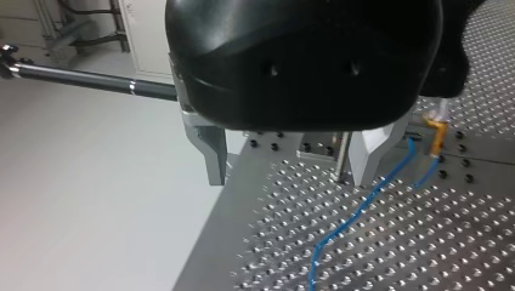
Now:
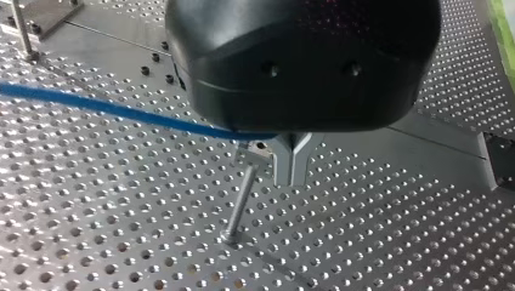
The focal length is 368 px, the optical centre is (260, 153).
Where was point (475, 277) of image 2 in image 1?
out of view
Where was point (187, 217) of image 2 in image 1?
out of view
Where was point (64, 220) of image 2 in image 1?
out of view
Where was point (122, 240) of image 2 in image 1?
out of view
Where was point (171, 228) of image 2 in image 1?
out of view
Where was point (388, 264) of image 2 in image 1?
out of view
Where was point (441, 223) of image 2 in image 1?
out of view
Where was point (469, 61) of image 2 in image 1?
out of view
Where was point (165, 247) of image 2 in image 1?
out of view
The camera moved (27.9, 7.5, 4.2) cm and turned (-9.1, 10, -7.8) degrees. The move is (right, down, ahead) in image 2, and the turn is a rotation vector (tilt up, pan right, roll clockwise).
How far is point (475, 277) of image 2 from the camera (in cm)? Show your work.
Same point in image 1: out of view, so can't triangulate
Depth ≈ 36.2 cm
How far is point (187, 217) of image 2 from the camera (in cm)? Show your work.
Same point in image 1: out of view, so can't triangulate
Depth ≈ 33.4 cm
